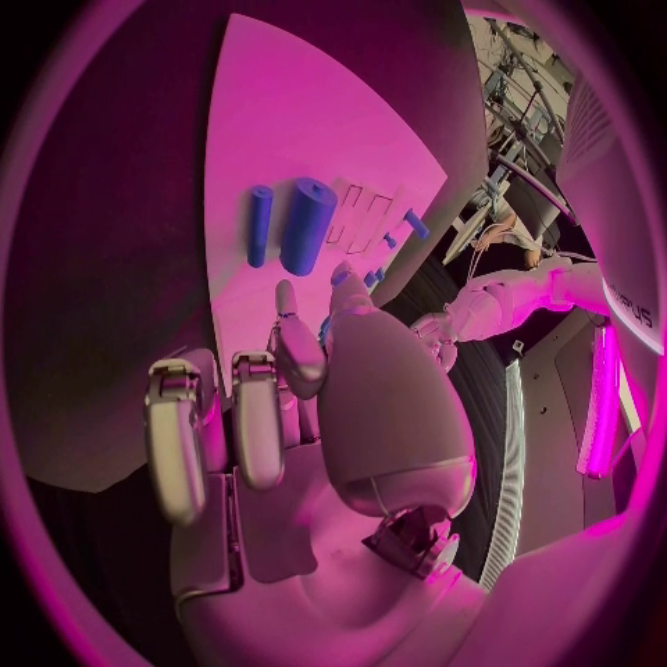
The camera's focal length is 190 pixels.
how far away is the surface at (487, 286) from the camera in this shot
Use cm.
The surface at (487, 286) sits 30.7 centimetres from the camera.
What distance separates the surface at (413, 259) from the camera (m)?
The distance between the lens and the surface at (413, 259) is 0.553 metres.
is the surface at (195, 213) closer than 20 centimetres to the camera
yep
